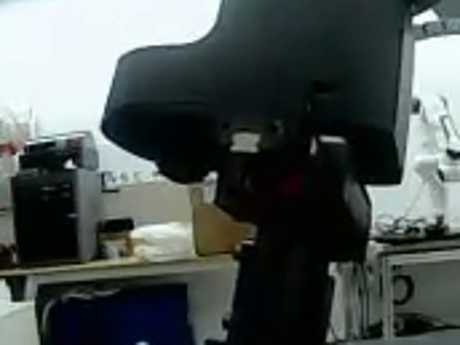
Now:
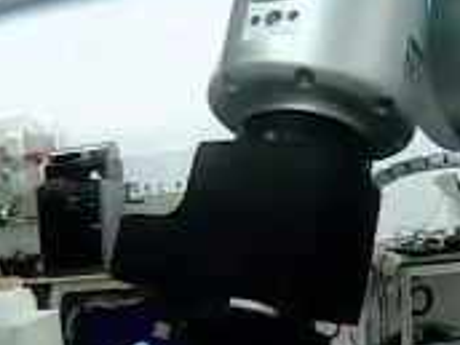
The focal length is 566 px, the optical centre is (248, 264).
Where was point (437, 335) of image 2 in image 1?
[419, 325]
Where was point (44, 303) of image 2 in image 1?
[18, 295]
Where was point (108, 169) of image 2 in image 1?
[83, 158]
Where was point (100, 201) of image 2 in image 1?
[75, 191]
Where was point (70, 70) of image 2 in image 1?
[46, 59]
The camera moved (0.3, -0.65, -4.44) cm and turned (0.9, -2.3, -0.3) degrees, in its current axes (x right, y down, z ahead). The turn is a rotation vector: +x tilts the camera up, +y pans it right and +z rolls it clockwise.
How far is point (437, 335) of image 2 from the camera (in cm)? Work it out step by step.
In image 1: (419, 325)
Lens distortion: too large to triangulate
Depth by eye ≈ 281.2 cm
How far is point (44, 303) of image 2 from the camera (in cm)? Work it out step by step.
In image 1: (18, 295)
Lens distortion: too large to triangulate
Depth by eye ≈ 278.7 cm
